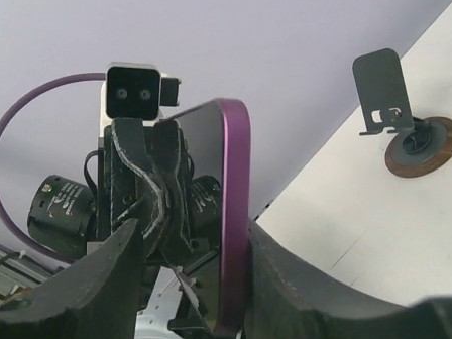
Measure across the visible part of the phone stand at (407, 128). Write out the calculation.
Physical span ≈ 15.9 cm
Opposite edges: (353, 65), (439, 166)
Span in the image = √((439 - 353)² + (166 - 65)²) = 133 px
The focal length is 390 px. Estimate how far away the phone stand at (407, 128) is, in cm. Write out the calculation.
Depth = focal length × physical span / span in the image = 390 × 15.9 / 133 = 46.6 cm
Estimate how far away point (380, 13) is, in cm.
70.0
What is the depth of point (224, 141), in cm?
10.8
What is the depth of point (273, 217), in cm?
67.0
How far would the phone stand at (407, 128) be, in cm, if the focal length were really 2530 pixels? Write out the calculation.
Depth = focal length × physical span / span in the image = 2530 × 15.9 / 133 = 302.5 cm
